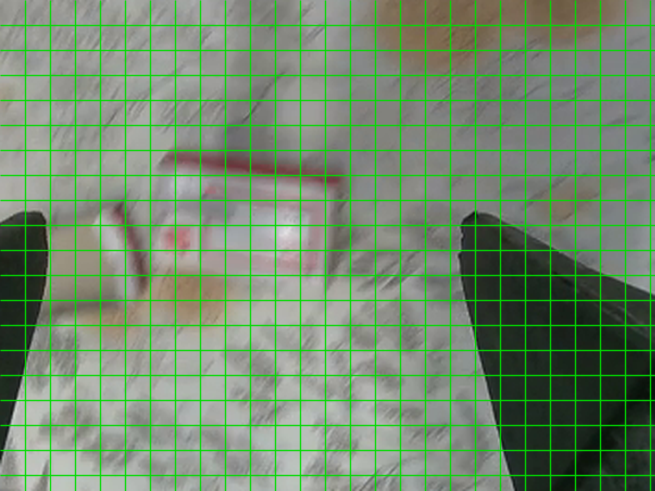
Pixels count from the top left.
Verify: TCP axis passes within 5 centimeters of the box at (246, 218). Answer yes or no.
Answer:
No.
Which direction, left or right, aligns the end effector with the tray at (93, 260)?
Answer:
Left.
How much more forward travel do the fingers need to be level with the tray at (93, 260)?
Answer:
7.0 centimeters.
